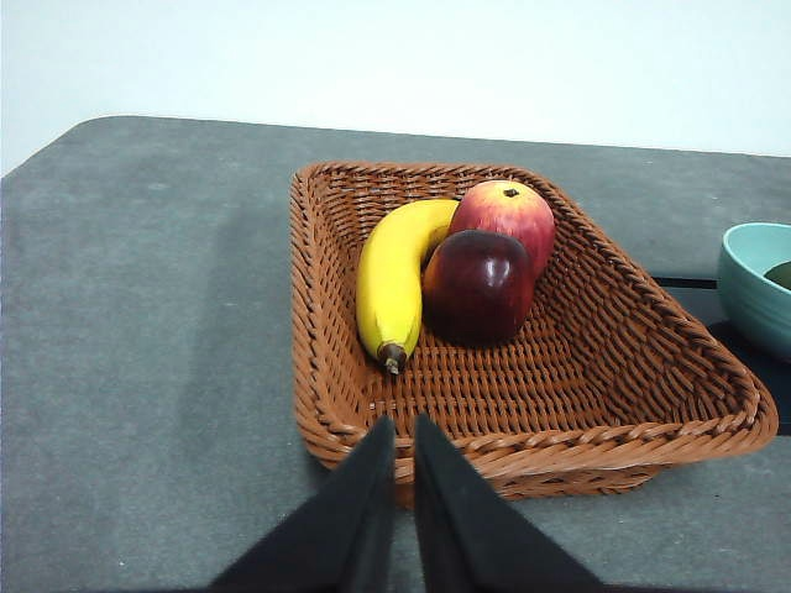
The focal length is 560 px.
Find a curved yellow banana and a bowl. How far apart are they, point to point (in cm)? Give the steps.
Curved yellow banana: pixel (413, 229), depth ≈ 36.4 cm
Bowl: pixel (757, 303), depth ≈ 33.6 cm
Difference across the image ≈ 21.0 cm
Depth difference = 36.4 - 33.6 = 2.8 cm
Straight-line distance = √(difference across the image² + depth difference²) = √(21.0² + 2.8²) = 21.2 cm
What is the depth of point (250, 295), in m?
0.372
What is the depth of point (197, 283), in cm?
37.9
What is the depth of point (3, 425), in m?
0.263
